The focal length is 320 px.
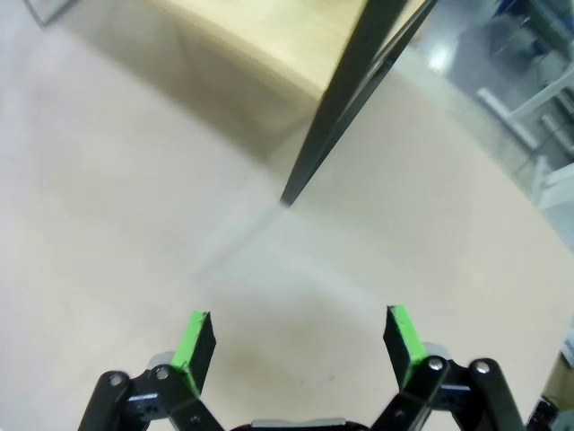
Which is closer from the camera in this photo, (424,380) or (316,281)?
(424,380)

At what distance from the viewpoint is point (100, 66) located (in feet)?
0.96

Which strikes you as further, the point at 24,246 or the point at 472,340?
the point at 472,340

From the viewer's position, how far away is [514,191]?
1.086 ft

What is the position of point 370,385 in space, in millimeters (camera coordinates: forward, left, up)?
(270, -78, -151)

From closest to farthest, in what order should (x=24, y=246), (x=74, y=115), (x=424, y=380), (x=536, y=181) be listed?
(x=424, y=380), (x=24, y=246), (x=74, y=115), (x=536, y=181)

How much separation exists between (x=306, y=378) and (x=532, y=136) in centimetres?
185.9

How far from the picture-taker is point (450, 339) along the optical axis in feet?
0.94

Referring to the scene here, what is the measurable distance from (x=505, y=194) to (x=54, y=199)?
1.637 feet

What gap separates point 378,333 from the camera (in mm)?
280

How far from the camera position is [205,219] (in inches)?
10.98

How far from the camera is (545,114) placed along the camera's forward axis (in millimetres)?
1442

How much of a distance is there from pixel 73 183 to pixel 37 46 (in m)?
0.23

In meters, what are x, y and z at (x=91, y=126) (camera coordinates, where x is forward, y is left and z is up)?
(0.280, 0.200, 0.100)

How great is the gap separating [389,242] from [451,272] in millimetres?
78

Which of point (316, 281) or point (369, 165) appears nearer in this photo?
point (316, 281)

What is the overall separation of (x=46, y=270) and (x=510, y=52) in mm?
2400

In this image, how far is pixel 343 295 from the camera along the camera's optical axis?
282mm

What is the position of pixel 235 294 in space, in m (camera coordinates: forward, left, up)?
(0.271, 0.044, -0.060)

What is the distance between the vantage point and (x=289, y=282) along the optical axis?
0.28 meters

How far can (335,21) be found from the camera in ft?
0.46

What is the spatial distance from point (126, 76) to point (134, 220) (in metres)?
0.16

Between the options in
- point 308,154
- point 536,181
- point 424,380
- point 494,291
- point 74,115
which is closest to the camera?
point 424,380
